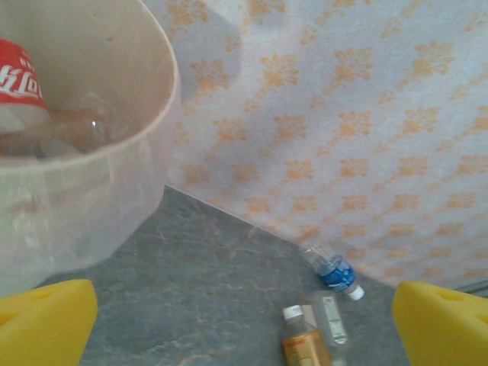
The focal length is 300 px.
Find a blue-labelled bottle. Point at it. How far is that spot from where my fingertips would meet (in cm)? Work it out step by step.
Where the fingertips would meet: pixel (244, 294), depth ≈ 9.4 cm
Blue-labelled bottle: pixel (331, 266), depth ≈ 61.6 cm
Forward = object depth - fingertip depth = 61.6 - 9.4 = 52.2 cm
Right of the fingertips ≈ 18.6 cm
Down from the fingertips ≈ 13.6 cm
Straight-line distance = √(forward² + right² + down²) = √(52.2² + 18.6² + 13.6²) = 57.1 cm
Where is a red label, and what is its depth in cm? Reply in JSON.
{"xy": [19, 85], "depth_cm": 19.9}
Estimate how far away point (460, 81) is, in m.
0.389
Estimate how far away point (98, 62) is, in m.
0.310
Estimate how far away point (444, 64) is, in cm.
37.5
